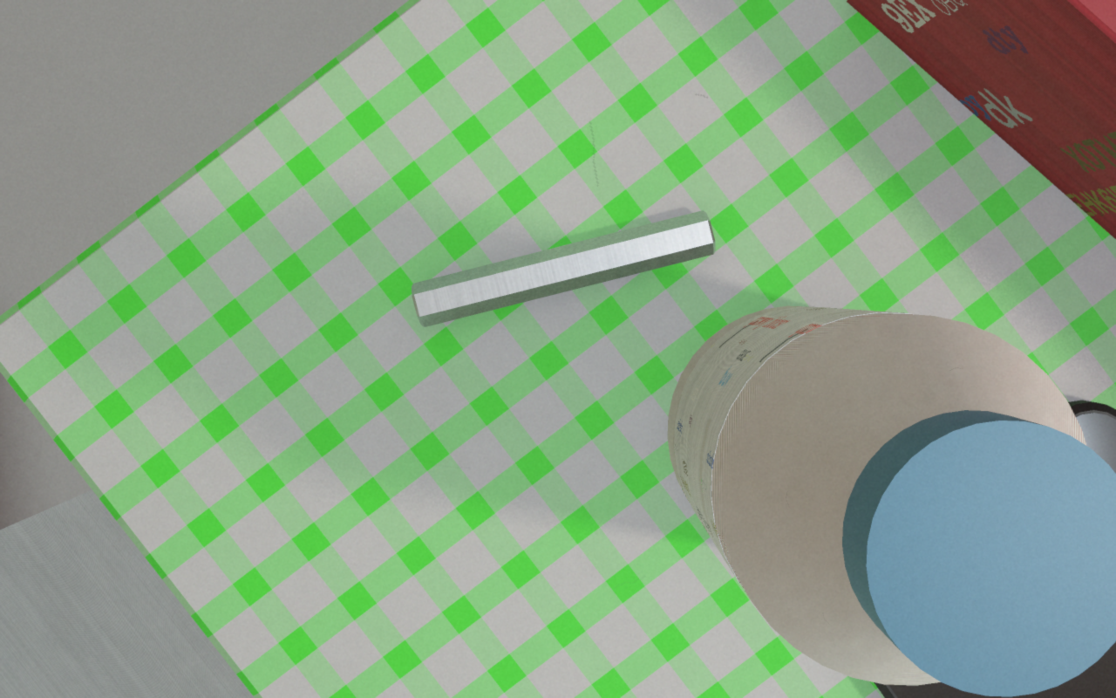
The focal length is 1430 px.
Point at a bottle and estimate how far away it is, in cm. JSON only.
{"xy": [901, 497], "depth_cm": 15.4}
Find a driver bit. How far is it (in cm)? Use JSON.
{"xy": [563, 269], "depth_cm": 28.2}
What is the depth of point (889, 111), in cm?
28.9
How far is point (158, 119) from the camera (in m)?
1.121
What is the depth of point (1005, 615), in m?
0.154
